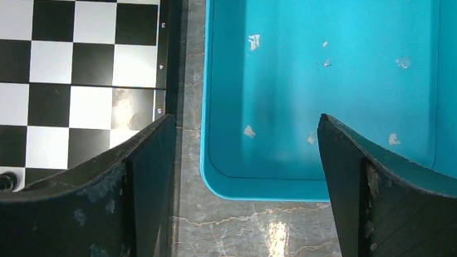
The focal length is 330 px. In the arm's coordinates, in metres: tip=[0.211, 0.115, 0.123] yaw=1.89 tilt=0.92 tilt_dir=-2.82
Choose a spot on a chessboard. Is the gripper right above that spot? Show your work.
Chessboard: at (82, 59)
Going straight down, the gripper lands at: (247, 110)
Error right in the picture ≈ -0.124 m
Error up in the picture ≈ 0.040 m
Picture right, in the arm's axes = (cos(yaw), sin(yaw)) = (cos(1.89), sin(1.89)) = (-0.314, 0.949)
Picture up, in the arm's axes = (-sin(yaw), cos(yaw)) = (-0.949, -0.314)
Move = error right · picture right + error up · picture up = -0.124 · (-0.314, 0.949) + 0.040 · (-0.949, -0.314) = (0.001, -0.130) m
Goal = tip + move = (0.211, 0.115) + (0.001, -0.130) = (0.212, -0.015) m
Distance to move = √(0.001² + (-0.130)²) = 0.130 m
Lined up (within 0.02 m)? 0.130 ≥ 0.02, so no
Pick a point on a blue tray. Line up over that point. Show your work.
Blue tray: at (352, 20)
Going straight down, the gripper lands at: (247, 110)
Error right in the picture ≈ 0.086 m
Error up in the picture ≈ 0.072 m
Picture right, in the arm's axes = (cos(yaw), sin(yaw)) = (cos(1.89), sin(1.89)) = (-0.314, 0.949)
Picture up, in the arm's axes = (-sin(yaw), cos(yaw)) = (-0.949, -0.314)
Move = error right · picture right + error up · picture up = 0.086 · (-0.314, 0.949) + 0.072 · (-0.949, -0.314) = (-0.095, 0.059) m
Goal = tip + move = (0.211, 0.115) + (-0.095, 0.059) = (0.116, 0.174) m
Distance to move = √((-0.095)² + 0.059²) = 0.112 m
Already lined up (within 0.02 m)? 0.112 ≥ 0.02, so no
